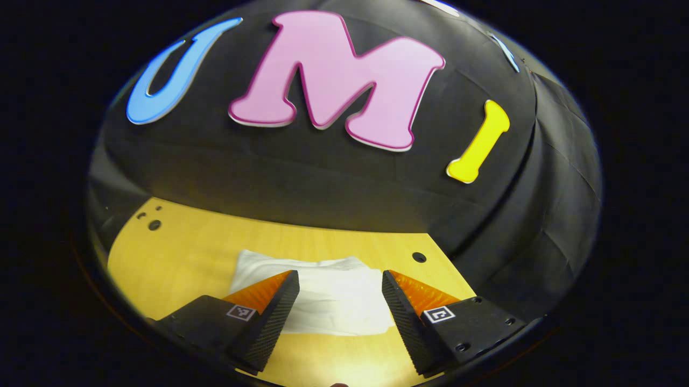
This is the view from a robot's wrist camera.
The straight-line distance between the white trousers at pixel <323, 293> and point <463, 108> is 21.0 inches.
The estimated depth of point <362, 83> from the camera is 8.7 inches.
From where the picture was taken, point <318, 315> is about 10.0 inches away.
